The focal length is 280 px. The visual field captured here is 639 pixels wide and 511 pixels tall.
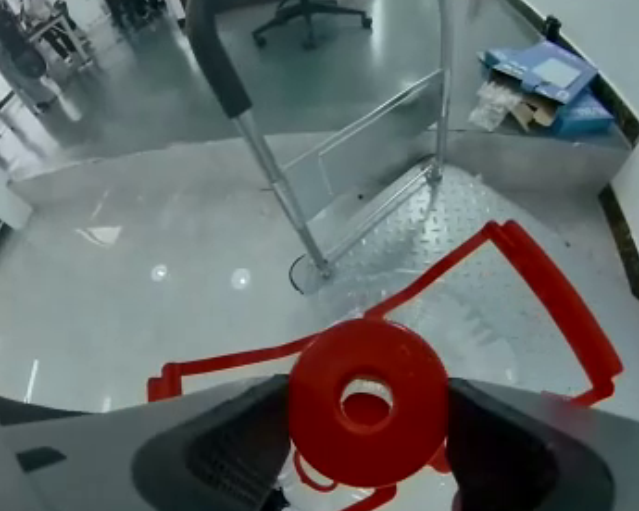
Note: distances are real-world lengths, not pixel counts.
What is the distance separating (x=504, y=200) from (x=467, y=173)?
5.87 inches

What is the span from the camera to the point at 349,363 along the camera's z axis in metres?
0.092

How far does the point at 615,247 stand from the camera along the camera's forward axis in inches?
27.18

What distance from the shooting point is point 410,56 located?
1.021 m

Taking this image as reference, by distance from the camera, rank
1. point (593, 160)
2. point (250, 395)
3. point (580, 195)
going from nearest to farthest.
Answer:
point (250, 395), point (593, 160), point (580, 195)

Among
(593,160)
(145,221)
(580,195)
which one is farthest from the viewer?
(145,221)

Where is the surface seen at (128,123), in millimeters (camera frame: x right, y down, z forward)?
(-972, -631, 1230)

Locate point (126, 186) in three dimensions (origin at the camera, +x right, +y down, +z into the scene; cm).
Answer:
(-94.3, -31.9, 125.6)

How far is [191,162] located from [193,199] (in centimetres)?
19.2

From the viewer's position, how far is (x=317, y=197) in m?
0.524

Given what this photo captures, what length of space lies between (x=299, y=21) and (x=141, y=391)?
187.4cm

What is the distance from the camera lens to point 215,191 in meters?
1.197

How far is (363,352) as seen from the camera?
0.092 meters

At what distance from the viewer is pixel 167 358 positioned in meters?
0.893

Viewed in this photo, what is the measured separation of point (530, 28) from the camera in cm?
107.9

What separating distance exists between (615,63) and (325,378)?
1.426 meters

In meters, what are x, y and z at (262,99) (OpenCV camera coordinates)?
(-0.244, -0.607, 1.025)

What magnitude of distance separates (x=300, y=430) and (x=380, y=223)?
700 mm

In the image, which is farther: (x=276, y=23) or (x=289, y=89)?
(x=276, y=23)

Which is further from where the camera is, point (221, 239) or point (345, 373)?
point (221, 239)

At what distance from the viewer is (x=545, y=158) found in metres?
0.725

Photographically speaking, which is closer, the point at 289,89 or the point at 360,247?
the point at 360,247

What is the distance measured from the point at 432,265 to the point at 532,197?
62.6 cm
